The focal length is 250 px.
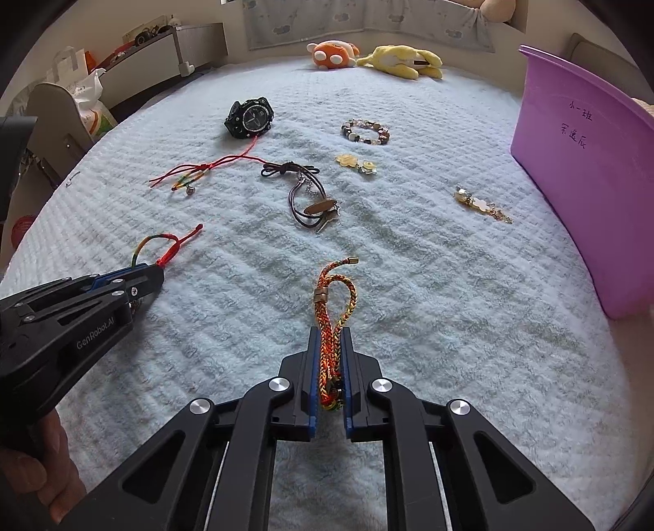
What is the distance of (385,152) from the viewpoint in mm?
241

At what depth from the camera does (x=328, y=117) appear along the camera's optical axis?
303 mm

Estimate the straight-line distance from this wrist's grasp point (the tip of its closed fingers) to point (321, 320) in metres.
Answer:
0.016

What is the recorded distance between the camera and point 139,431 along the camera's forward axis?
0.098m

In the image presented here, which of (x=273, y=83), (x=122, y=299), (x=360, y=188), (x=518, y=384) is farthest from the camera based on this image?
(x=273, y=83)

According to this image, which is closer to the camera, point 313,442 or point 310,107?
point 313,442

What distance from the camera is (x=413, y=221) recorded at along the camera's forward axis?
17.9 cm

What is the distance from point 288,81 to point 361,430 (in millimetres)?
648

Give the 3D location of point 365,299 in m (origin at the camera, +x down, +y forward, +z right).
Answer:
(0.012, 0.146, 0.022)

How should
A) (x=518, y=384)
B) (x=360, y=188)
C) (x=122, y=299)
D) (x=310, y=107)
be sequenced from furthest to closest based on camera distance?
(x=310, y=107), (x=360, y=188), (x=518, y=384), (x=122, y=299)

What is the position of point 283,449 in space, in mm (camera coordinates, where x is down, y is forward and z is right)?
(83, 101, -22)

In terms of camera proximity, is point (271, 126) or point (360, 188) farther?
point (271, 126)

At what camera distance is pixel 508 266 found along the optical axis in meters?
0.157

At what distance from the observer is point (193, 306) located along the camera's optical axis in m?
0.145

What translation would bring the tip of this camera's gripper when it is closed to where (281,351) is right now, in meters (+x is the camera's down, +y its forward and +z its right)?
(0.003, 0.001, -0.027)

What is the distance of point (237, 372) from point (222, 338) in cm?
2.3

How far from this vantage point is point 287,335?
0.444 feet

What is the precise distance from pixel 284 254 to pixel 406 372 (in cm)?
10.6

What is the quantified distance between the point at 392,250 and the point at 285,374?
0.114 metres

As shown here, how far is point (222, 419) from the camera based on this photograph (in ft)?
0.206

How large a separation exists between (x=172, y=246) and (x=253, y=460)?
176mm

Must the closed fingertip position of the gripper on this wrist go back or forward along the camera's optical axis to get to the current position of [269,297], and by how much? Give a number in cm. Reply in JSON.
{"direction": "forward", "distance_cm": 1.9}

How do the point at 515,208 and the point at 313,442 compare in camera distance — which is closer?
the point at 313,442

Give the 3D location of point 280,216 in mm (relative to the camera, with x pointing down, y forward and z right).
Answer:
(-47, 185, -37)

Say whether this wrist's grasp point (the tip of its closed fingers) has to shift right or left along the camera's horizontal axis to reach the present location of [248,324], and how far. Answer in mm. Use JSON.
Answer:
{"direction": "left", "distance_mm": 48}

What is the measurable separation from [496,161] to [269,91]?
0.443 meters

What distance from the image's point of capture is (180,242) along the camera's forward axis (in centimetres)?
17.2
